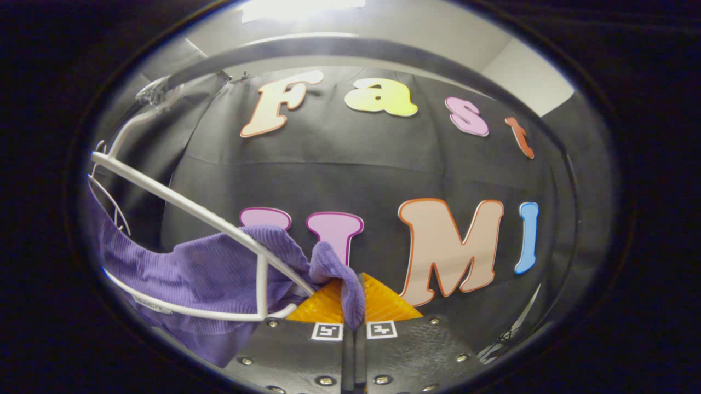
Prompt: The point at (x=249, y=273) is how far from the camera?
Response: ~146 millimeters

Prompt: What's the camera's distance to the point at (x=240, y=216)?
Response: ~377 millimeters

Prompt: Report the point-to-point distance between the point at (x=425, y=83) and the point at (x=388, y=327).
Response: ~858 millimeters

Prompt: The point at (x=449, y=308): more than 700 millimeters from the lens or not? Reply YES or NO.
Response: NO

